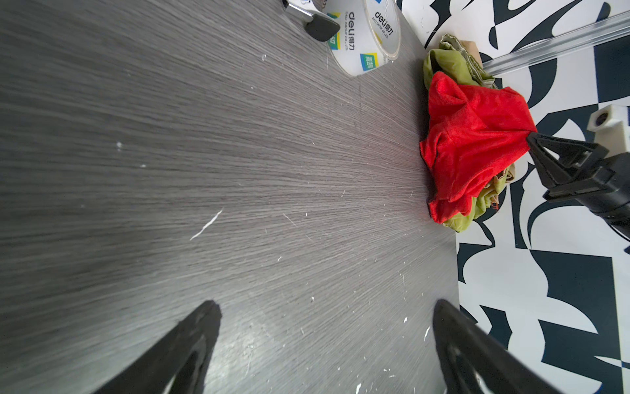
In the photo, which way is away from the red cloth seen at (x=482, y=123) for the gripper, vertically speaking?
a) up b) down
b
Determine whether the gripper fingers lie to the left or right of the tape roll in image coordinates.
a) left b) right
a
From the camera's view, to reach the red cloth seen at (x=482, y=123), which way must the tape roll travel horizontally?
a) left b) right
b
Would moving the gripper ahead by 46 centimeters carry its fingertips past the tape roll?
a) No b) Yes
b
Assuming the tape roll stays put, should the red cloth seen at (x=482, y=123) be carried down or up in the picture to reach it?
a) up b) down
a
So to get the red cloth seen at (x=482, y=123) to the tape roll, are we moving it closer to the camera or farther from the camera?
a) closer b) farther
a
